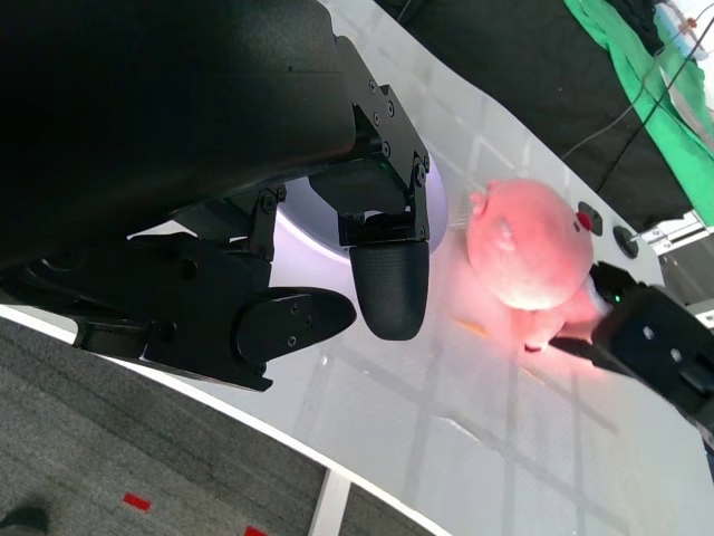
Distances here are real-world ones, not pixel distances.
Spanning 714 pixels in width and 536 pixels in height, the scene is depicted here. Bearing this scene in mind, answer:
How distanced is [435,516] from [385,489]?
44 mm

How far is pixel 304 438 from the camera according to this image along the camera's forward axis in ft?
0.856

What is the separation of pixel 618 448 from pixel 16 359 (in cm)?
93.6

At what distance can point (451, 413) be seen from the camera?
1.112 ft

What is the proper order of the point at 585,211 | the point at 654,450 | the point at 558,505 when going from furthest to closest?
1. the point at 585,211
2. the point at 654,450
3. the point at 558,505

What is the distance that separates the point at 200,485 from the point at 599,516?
0.738 meters

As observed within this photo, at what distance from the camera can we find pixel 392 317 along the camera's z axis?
0.475 feet

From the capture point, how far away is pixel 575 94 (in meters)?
0.865

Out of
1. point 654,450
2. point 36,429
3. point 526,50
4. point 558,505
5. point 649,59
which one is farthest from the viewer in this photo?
point 649,59

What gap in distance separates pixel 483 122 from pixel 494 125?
2.5cm

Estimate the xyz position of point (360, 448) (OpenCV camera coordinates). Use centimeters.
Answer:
(-0.1, 11.5, 28.1)

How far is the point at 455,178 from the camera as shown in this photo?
483mm

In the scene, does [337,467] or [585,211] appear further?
[585,211]

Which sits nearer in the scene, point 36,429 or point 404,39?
point 404,39

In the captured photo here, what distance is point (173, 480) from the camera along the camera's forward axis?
838mm

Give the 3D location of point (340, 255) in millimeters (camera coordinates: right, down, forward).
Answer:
(-16, -9, 321)

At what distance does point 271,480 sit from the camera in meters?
0.944

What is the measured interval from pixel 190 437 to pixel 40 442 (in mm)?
249

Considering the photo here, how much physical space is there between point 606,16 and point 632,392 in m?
0.762

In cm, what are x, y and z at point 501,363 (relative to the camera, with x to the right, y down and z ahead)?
(12.5, 8.6, 39.9)

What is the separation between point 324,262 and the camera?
0.325 meters

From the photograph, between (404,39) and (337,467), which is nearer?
(337,467)

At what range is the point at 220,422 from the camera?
0.932m
